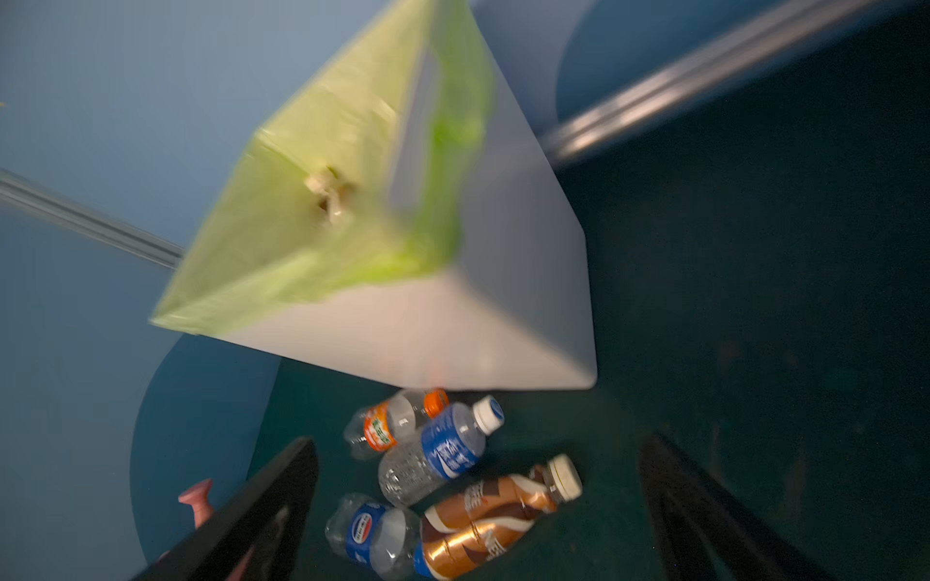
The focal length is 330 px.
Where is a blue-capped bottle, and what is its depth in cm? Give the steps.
Location: (443, 451)
Edge pixels: (383, 493), (500, 406)
Size in the image = √((500 − 383)² + (493 − 406)²) = 146 px
Real size ≈ 16.6 cm
Distance = focal length × real size / size in the image = 330 × 16.6 / 146 = 37.5 cm
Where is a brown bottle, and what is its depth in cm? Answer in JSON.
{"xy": [470, 529], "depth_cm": 30.6}
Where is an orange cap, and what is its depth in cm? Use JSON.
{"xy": [437, 398], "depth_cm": 40.9}
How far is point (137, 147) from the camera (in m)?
0.47
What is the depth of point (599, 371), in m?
0.35
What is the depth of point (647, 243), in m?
0.38
